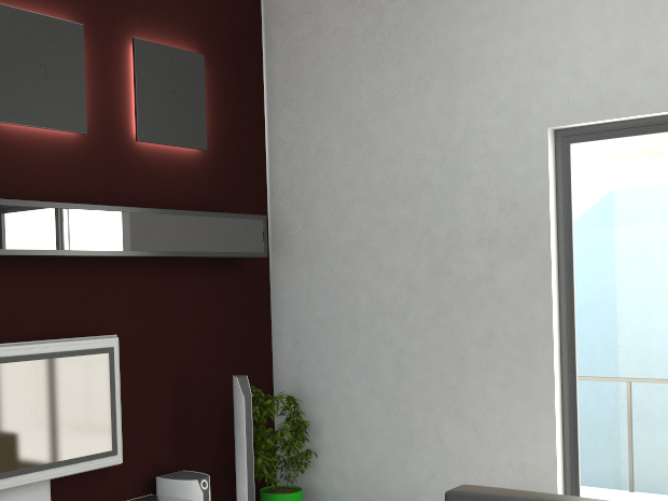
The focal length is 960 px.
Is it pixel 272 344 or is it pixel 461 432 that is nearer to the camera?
pixel 461 432

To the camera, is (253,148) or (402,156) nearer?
(402,156)

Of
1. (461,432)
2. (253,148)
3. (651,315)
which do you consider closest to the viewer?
(651,315)

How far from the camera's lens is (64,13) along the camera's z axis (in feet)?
19.1

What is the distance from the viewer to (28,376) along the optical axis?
17.1 feet

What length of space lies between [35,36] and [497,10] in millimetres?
2922

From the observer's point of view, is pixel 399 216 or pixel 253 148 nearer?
pixel 399 216

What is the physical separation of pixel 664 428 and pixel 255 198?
130 inches

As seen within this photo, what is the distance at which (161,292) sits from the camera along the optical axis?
21.0 ft

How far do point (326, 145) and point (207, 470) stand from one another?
8.24 feet

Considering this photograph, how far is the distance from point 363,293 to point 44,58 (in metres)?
2.73

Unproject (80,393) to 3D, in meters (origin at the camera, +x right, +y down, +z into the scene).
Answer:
(-1.50, 0.85, 5.52)

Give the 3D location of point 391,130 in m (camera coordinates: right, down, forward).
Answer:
(0.40, -0.83, 6.79)

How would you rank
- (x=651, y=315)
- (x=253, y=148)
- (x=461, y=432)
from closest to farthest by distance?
(x=651, y=315), (x=461, y=432), (x=253, y=148)

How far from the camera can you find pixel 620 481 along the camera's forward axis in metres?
5.95

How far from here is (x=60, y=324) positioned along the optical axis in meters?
5.68

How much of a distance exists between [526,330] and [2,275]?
326 centimetres

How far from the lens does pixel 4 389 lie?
509 cm

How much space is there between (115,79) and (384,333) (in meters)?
2.53

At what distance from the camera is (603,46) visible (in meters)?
5.96

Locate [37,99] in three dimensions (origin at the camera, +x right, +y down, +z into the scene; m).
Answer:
(-1.75, -0.89, 5.56)

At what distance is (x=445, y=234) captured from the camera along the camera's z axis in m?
6.54

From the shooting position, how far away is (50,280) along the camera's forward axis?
5.63 metres
